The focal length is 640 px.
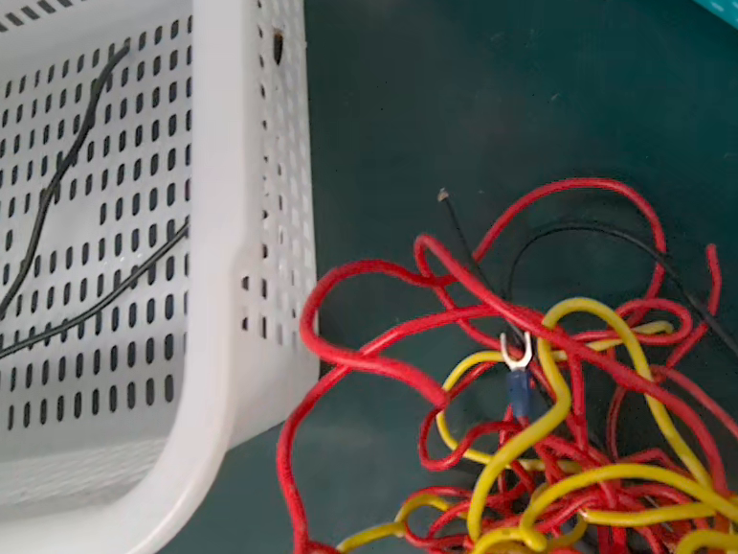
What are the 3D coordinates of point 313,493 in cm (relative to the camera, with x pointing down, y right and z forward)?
(7.6, -1.8, 25.4)

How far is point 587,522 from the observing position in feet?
0.55

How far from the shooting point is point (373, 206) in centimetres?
26.8

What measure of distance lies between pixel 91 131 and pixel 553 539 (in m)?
0.29

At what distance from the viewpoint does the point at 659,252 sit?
8.17 inches

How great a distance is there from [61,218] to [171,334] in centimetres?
9.4

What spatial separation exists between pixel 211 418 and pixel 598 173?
15.5 centimetres

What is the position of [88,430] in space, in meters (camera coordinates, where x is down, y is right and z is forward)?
(0.060, -0.115, 0.300)

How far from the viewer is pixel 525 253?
23.4cm

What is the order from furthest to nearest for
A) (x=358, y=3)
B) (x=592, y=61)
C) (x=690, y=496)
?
(x=358, y=3) → (x=592, y=61) → (x=690, y=496)

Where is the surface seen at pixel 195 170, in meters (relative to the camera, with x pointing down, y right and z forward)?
(-0.025, -0.041, 0.168)

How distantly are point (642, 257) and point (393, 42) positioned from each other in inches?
5.49

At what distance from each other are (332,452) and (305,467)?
1.2 centimetres

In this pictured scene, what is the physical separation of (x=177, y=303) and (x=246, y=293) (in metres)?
0.13

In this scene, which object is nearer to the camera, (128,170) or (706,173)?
(706,173)

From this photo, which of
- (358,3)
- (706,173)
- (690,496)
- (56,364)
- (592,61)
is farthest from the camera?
(56,364)

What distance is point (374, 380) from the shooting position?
0.823 ft

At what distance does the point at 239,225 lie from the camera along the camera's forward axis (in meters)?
0.16

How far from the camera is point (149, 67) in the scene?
1.101ft

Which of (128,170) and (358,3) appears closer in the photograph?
(358,3)

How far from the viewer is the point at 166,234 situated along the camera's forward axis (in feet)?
1.01

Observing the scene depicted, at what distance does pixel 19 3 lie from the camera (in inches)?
13.68
